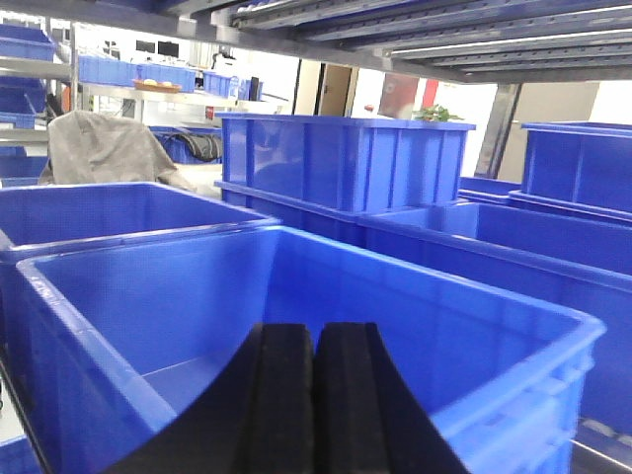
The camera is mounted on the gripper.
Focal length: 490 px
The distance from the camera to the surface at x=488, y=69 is 131.4 cm.
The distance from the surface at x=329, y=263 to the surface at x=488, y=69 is 100.3 cm.
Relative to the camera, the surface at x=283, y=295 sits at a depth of 60.6 cm.
